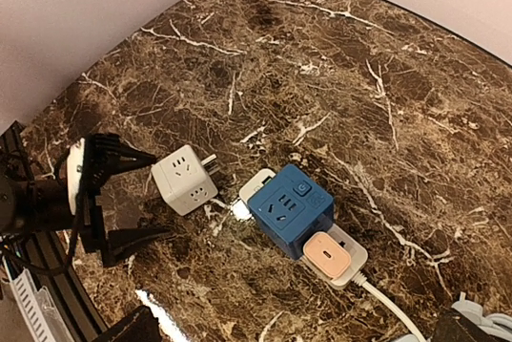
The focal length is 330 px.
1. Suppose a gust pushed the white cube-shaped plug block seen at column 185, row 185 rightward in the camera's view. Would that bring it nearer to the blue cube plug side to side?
Yes
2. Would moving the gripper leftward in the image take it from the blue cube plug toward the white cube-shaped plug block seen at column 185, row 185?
Yes
